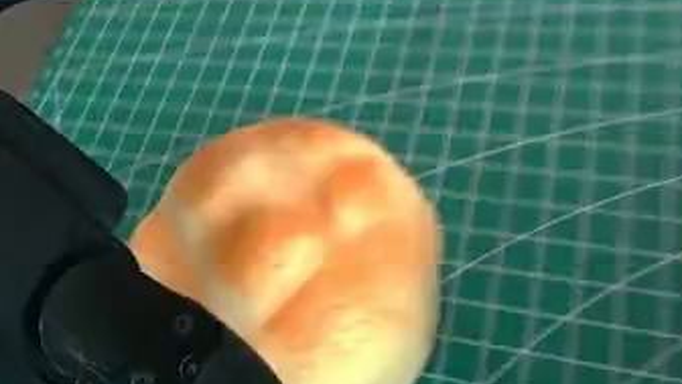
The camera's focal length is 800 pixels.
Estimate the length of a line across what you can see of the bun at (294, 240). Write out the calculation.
Actual span ~ 7.4 cm
Edge pixels: (205, 142), (418, 377)
Apparent span = sqrt((418 - 205)**2 + (377 - 142)**2) = 317 px
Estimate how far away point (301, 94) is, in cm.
25.9
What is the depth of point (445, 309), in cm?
20.2
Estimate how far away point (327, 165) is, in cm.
18.5
